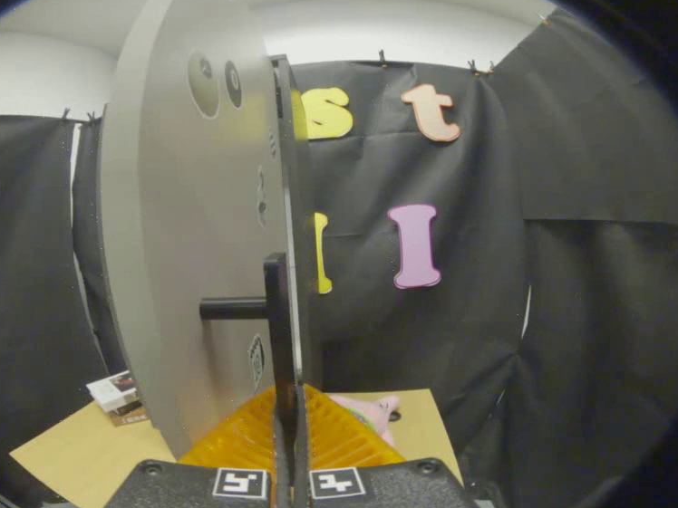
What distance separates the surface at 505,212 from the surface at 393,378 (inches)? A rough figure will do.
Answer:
~31 inches
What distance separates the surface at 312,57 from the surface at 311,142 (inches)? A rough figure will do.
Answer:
~19 inches
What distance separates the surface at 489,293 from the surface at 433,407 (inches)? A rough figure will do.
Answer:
~18 inches
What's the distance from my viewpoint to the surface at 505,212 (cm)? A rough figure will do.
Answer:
~87 centimeters
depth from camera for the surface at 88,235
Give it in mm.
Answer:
~872 millimeters
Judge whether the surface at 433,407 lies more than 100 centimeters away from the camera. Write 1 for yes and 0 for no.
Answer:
0
